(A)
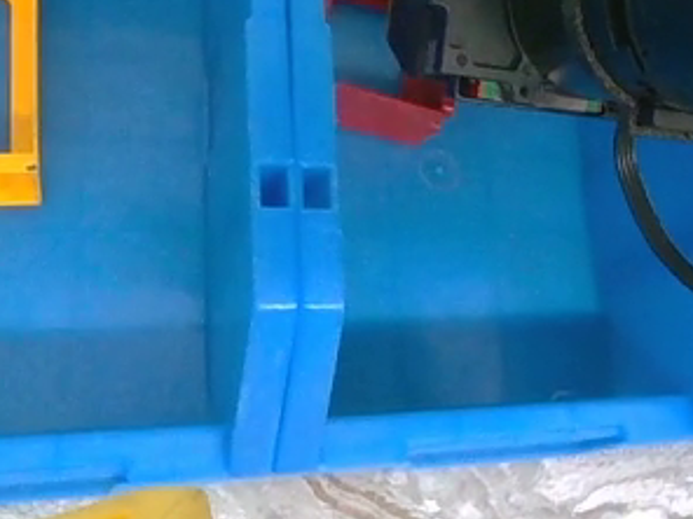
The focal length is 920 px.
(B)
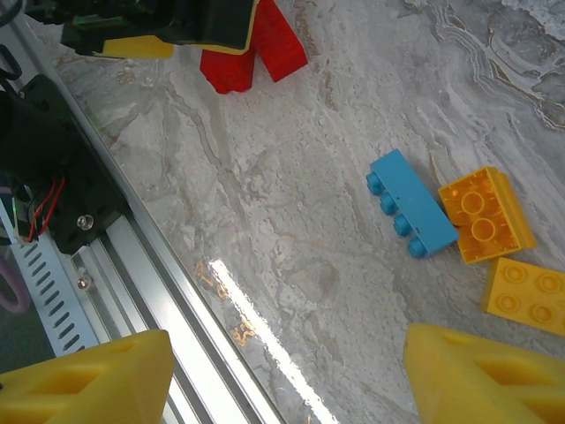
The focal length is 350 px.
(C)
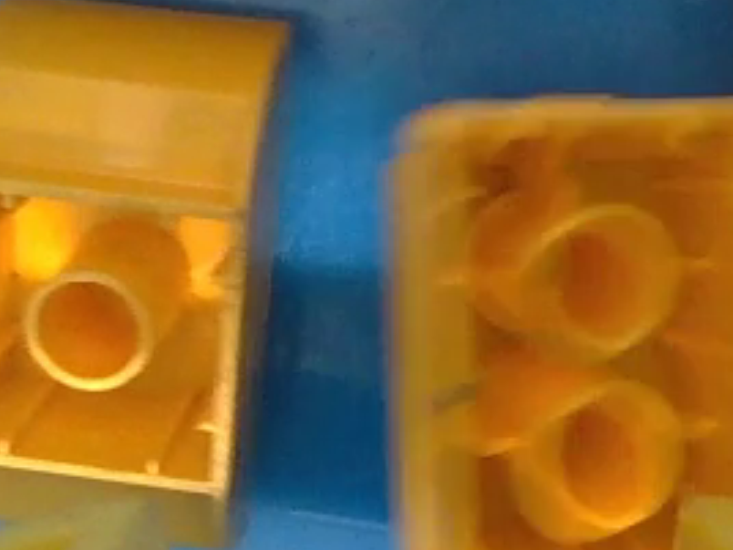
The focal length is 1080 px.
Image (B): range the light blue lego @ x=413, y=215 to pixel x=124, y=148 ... 253 millimetres
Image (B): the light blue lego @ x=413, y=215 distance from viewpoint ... 196 millimetres
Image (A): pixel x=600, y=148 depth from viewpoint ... 363 millimetres
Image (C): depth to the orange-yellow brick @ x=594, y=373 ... 105 millimetres
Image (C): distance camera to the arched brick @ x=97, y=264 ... 107 millimetres
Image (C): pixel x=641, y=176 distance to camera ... 104 millimetres
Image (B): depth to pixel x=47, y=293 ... 295 millimetres
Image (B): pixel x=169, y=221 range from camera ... 278 millimetres
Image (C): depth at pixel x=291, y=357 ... 135 millimetres
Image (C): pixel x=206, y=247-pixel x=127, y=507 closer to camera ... pixel x=127, y=507
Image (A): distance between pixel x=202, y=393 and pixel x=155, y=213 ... 66 millimetres
